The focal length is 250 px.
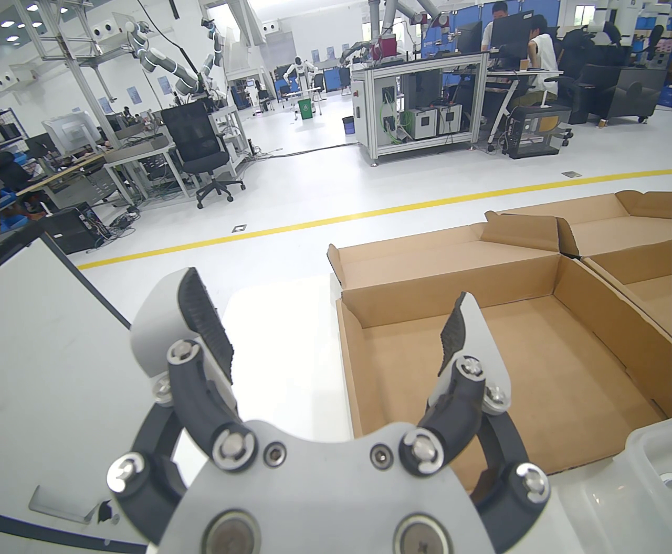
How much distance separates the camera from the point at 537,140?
7.997 feet

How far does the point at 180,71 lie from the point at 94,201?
1844 mm

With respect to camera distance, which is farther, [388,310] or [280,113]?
[280,113]

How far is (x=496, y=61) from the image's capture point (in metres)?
2.348

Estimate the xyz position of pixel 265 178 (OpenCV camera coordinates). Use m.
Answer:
(-0.777, -1.301, 3.187)

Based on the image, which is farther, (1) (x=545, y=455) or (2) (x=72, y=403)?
(2) (x=72, y=403)

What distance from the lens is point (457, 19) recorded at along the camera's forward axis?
2627 mm

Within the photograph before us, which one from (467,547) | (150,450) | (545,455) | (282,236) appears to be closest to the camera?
(467,547)

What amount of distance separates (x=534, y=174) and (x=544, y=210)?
2.310m

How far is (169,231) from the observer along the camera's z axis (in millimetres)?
2510

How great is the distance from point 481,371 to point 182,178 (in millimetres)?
3991

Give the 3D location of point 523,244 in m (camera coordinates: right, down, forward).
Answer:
(0.325, -0.059, 0.401)

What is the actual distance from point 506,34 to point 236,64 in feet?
16.524

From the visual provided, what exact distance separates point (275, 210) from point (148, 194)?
7.586 ft

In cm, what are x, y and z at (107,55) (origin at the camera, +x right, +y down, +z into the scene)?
(-292.9, -301.1, 298.9)

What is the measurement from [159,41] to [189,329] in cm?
522.3

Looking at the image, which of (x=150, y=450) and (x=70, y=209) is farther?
(x=70, y=209)

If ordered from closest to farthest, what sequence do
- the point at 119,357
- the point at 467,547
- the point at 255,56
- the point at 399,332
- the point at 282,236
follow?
the point at 467,547 < the point at 399,332 < the point at 119,357 < the point at 282,236 < the point at 255,56

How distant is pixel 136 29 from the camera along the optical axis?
2382 mm

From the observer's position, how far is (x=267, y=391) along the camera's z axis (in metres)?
0.333

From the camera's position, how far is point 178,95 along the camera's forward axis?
3.203 metres

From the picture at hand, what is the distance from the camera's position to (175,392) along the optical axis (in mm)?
70

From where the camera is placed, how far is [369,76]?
2.369 meters
